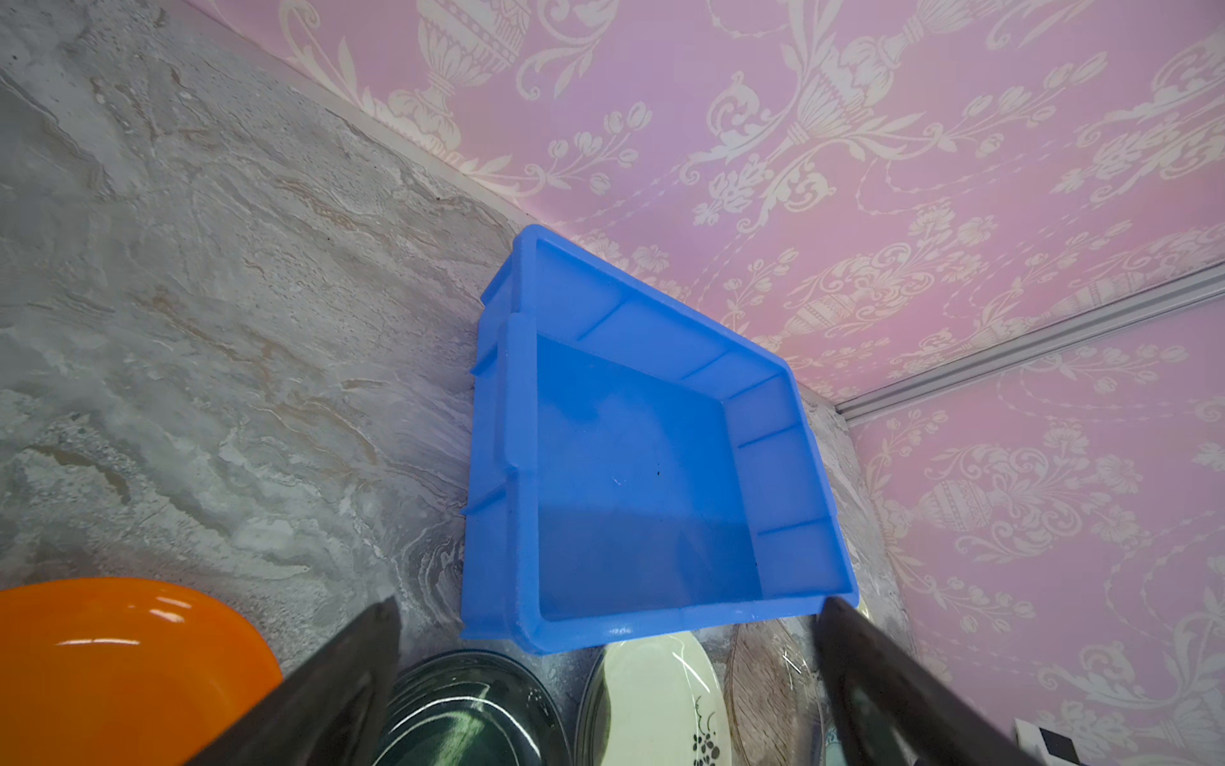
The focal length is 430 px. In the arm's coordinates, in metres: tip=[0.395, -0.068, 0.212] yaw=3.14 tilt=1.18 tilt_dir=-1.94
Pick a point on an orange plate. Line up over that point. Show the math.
Orange plate: pixel (134, 666)
Going straight down, the gripper lands at: (353, 649)
Gap right in the image ≈ -0.080 m
Gap up in the image ≈ -0.007 m
Image right, in the arm's axes = (cos(yaw), sin(yaw)) = (cos(3.14), sin(3.14)) = (-1.000, 0.002)
Image up, in the arm's axes = (-sin(yaw), cos(yaw)) = (-0.002, -1.000)
Move = gap right × image right + gap up × image up = -0.080 × (-1.000, 0.002) + (-0.007) × (-0.002, -1.000) = (0.080, 0.007) m
New position = tip + move = (0.395, -0.068) + (0.080, 0.007) = (0.475, -0.061) m
Length of the move = √(0.080² + 0.007²) = 0.080 m
Already lined up (within 0.02 m)? 0.080 ≥ 0.02, so no
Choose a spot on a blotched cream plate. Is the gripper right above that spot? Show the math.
Blotched cream plate: pixel (653, 716)
Going straight down, the gripper lands at: (353, 649)
Gap right in the image ≈ 0.214 m
Gap up in the image ≈ -0.036 m
Image right, in the arm's axes = (cos(yaw), sin(yaw)) = (cos(3.14), sin(3.14)) = (-1.000, 0.002)
Image up, in the arm's axes = (-sin(yaw), cos(yaw)) = (-0.002, -1.000)
Move = gap right × image right + gap up × image up = 0.214 × (-1.000, 0.002) + (-0.036) × (-0.002, -1.000) = (-0.214, 0.036) m
New position = tip + move = (0.395, -0.068) + (-0.214, 0.036) = (0.181, -0.032) m
Length of the move = √((-0.214)² + 0.036²) = 0.217 m
Lined up (within 0.02 m)? 0.217 ≥ 0.02, so no
